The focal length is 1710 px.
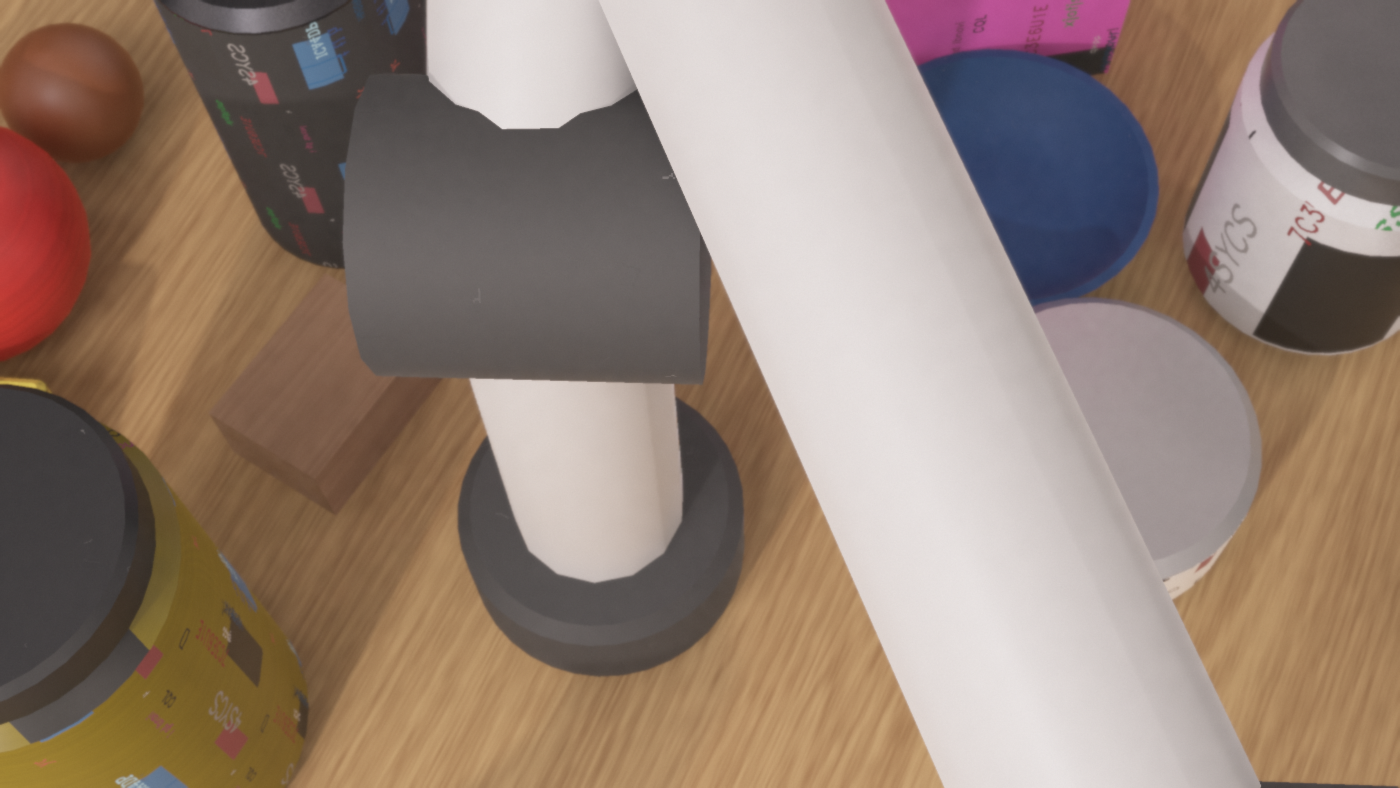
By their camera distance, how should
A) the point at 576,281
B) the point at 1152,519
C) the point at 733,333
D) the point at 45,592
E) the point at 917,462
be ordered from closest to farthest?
the point at 917,462 < the point at 576,281 < the point at 45,592 < the point at 1152,519 < the point at 733,333

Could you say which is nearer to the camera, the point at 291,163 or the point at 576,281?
the point at 576,281

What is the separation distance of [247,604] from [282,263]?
149 millimetres

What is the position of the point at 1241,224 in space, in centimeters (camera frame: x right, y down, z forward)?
(14.8, -4.6, 46.8)

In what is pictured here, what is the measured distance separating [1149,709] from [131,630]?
204mm

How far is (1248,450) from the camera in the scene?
45.2cm

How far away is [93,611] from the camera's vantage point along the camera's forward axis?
1.078ft

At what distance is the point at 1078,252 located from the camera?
51.3 centimetres

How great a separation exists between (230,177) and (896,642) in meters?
0.35

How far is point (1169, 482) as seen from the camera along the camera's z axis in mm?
448

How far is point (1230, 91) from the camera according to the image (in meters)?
0.55

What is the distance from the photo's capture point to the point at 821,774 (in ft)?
1.48

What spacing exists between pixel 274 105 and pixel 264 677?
0.481ft

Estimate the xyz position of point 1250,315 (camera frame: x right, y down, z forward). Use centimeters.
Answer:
(15.8, -2.3, 49.1)

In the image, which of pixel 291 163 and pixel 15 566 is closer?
pixel 15 566

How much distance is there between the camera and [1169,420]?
456mm

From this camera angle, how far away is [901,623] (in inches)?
10.22

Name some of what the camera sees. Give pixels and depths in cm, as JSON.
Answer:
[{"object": "ball", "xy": [71, 92], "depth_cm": 51.0}]
